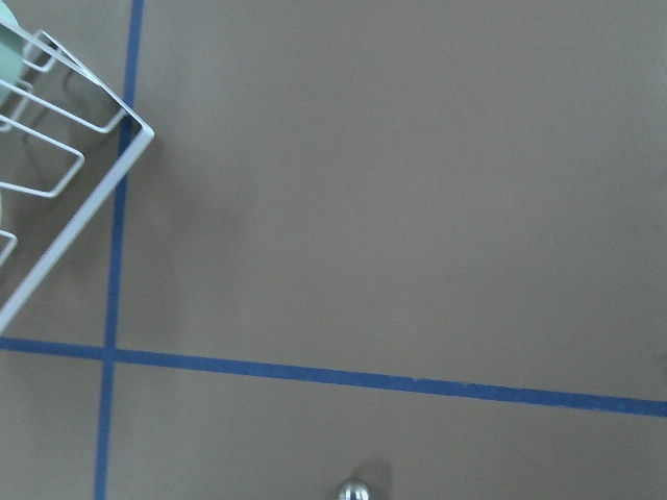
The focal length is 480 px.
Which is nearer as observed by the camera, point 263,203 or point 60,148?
point 263,203

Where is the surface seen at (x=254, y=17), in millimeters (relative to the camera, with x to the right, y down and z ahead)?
(-61, -182, 373)

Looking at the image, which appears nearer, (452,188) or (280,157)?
(452,188)

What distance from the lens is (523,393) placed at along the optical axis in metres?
0.321

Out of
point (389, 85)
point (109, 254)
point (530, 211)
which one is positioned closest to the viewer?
point (530, 211)

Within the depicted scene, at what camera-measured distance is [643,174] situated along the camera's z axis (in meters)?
0.317

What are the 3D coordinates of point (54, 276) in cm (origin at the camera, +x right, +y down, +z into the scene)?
(-22.4, 1.9, 38.8)

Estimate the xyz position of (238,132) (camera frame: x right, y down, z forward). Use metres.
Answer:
(-0.073, -0.091, 0.369)

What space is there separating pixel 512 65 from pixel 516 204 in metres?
0.098

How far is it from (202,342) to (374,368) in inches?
5.09

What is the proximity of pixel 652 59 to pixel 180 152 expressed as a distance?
34.0 centimetres

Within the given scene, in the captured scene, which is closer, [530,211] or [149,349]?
[530,211]

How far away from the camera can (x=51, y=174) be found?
0.392 m

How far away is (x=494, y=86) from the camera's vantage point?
33.8 cm

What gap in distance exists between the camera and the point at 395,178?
0.346 metres

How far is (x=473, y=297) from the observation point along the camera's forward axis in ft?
1.085

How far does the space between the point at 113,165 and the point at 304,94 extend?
16.2 centimetres

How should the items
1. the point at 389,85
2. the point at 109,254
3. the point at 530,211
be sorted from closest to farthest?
the point at 530,211 < the point at 389,85 < the point at 109,254

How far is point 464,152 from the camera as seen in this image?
0.339 meters

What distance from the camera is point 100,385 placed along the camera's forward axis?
1.228 feet

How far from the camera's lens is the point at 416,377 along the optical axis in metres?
0.334

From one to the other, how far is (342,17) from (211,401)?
301 millimetres

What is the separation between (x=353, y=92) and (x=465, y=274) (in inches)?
6.08
